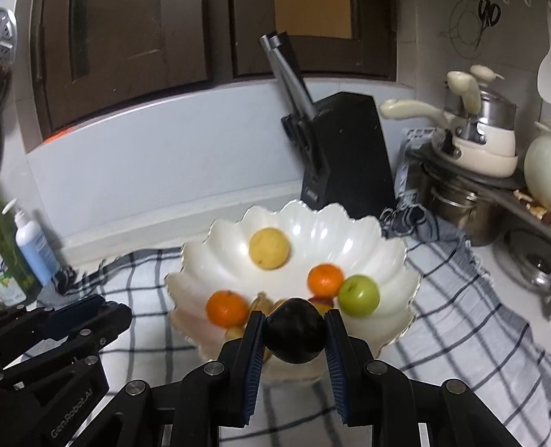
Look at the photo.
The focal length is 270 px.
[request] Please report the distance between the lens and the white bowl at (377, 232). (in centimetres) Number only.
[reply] 34.5
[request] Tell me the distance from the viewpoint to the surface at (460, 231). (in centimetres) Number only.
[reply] 37.2
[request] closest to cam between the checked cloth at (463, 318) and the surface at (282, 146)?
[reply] checked cloth at (463, 318)
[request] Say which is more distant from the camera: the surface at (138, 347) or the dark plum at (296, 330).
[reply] surface at (138, 347)
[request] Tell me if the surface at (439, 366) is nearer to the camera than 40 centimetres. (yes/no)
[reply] Yes
